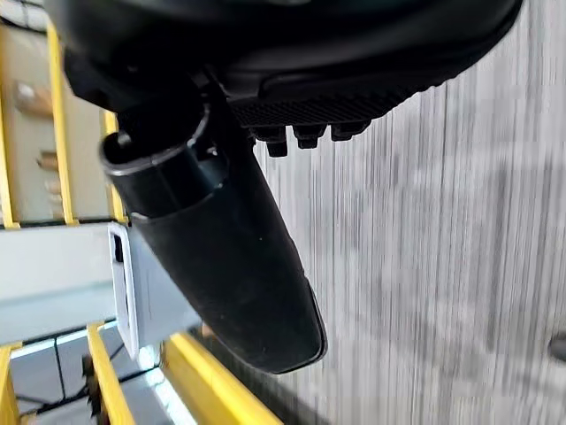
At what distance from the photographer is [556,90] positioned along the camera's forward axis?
457 millimetres

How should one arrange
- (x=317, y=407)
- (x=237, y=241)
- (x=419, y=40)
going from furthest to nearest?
(x=317, y=407) → (x=237, y=241) → (x=419, y=40)

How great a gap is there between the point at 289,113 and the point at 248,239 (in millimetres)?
35

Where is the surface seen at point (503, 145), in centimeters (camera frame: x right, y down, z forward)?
(43.5, -14.5, 52.2)

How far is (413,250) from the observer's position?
67.3 cm

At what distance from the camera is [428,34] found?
45mm

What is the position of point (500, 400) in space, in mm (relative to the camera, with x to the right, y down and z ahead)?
(443, 364, 530)

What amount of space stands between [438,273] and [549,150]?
0.313 meters

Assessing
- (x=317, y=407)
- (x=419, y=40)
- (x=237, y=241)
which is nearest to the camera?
(x=419, y=40)

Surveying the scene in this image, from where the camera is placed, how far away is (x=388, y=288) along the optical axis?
0.728 m

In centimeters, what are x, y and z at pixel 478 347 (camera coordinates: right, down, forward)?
(41.8, 27.0, 56.3)

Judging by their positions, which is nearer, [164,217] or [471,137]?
[164,217]

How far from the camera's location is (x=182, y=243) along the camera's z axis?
65mm

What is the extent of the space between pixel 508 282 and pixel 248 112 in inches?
25.87

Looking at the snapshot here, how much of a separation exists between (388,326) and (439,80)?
78.9 cm

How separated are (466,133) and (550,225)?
23.5 centimetres

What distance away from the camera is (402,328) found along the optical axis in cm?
69.6

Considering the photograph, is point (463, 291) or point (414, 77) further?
point (463, 291)

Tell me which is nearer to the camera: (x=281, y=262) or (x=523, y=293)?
(x=281, y=262)

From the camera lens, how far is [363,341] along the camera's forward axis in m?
0.796

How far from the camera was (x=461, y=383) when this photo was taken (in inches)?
23.19

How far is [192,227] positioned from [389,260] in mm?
741

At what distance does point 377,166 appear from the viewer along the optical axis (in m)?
0.750
